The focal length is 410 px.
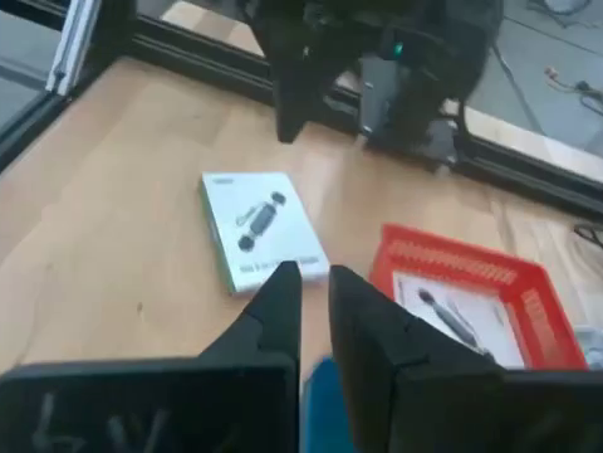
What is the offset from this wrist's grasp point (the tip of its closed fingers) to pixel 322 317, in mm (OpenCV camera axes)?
(11, 52, 208)

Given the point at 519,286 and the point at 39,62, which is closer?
the point at 519,286

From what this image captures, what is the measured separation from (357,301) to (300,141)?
38.7cm

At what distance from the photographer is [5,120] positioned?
0.334m

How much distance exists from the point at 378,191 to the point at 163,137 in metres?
0.228

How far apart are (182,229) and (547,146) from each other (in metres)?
0.578

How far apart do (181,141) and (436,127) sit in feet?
1.039

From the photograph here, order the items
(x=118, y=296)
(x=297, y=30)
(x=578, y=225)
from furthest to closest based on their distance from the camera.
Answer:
(x=578, y=225), (x=118, y=296), (x=297, y=30)

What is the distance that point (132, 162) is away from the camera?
0.354m

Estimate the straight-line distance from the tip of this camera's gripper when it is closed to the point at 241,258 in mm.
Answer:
207

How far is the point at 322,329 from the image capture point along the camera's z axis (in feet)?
1.019

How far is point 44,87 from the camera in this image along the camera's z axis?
1.228 ft

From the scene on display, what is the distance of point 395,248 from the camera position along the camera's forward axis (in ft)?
1.102

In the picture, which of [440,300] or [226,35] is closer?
[440,300]

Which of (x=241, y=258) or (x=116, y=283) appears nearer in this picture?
(x=116, y=283)

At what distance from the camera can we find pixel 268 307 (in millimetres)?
78

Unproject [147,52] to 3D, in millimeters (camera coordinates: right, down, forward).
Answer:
(-176, -198, 454)

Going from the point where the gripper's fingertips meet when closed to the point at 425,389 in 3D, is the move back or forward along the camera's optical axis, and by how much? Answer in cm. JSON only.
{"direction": "back", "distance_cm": 5.6}

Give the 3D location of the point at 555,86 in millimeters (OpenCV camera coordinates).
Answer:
(2028, -1119, 3335)

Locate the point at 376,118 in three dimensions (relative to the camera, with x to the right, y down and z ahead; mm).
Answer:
(89, -128, 491)

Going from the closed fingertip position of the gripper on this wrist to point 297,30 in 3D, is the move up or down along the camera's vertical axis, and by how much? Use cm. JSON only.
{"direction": "up", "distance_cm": 11.7}

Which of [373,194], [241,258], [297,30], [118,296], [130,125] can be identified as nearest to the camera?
[297,30]

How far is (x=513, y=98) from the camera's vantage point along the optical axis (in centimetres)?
296.1

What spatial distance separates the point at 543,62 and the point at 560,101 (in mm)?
662

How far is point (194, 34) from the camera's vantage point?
48.9 centimetres

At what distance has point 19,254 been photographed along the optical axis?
0.268 meters

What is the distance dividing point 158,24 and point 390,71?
0.289 meters
